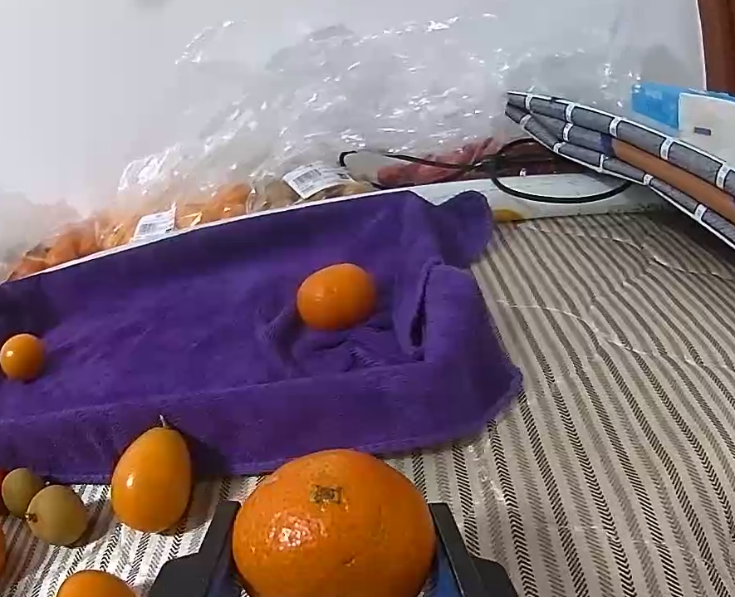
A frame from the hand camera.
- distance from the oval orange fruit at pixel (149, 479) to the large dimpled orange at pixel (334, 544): 0.114 m
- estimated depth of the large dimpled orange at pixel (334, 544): 0.082 m
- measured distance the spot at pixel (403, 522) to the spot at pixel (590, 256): 0.271 m
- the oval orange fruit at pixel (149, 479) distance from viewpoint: 0.166 m
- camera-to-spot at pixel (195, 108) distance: 0.492 m
